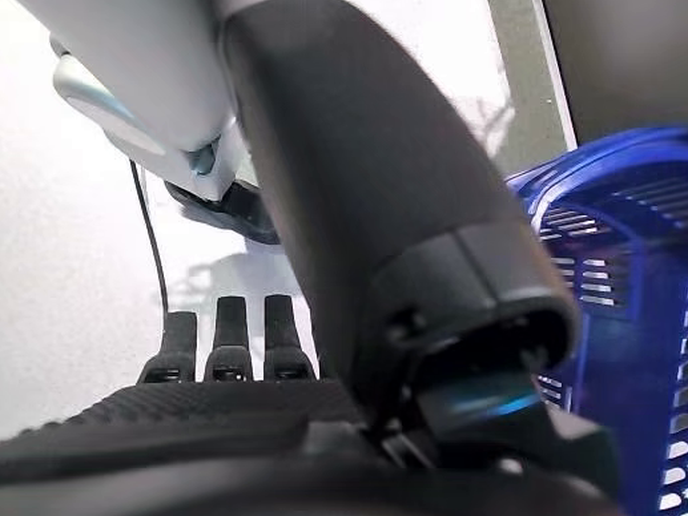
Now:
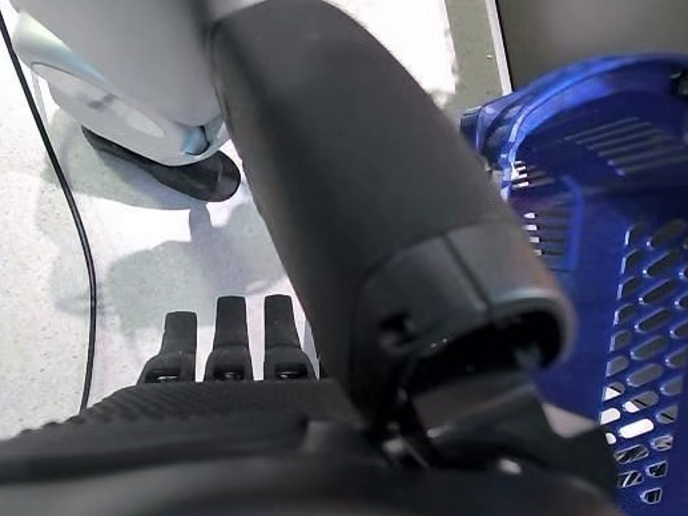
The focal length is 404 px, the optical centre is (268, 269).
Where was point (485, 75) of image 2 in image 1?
[544, 118]
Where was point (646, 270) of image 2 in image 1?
out of view
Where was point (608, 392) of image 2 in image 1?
[672, 451]
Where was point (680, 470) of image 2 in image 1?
out of view
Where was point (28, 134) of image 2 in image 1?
[121, 186]
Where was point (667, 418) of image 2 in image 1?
out of view
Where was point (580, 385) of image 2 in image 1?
[643, 441]
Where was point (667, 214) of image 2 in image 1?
out of view
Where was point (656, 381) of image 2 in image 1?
out of view
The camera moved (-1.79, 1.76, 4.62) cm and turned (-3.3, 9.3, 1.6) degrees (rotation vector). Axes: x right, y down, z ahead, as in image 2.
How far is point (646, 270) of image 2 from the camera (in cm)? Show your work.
In image 1: out of view, so can't triangulate
Estimated depth ≈ 39.4 cm
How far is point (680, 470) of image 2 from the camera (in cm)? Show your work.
In image 1: out of view, so can't triangulate
Estimated depth ≈ 36.3 cm
